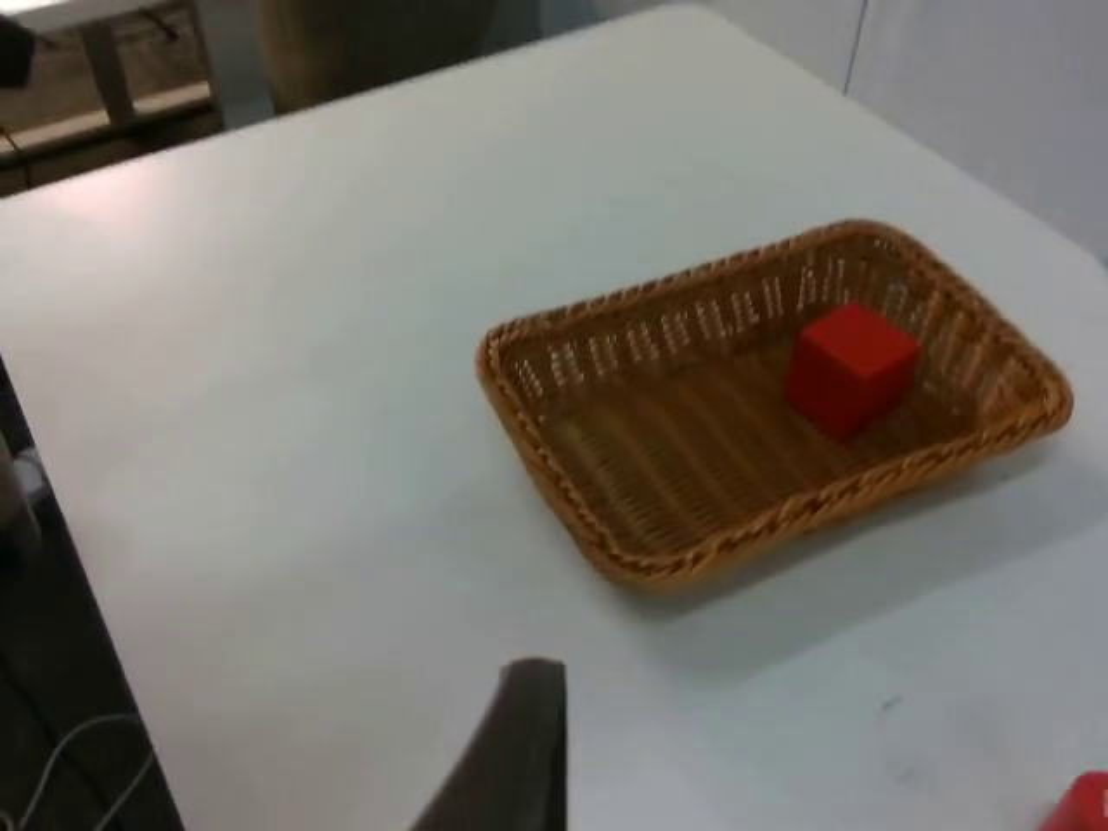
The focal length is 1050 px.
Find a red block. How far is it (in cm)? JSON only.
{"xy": [852, 367], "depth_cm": 57.8}
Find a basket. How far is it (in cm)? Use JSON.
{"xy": [636, 397], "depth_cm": 63.6}
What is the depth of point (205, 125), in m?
2.264
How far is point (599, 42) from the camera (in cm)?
97.4
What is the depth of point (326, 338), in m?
0.688
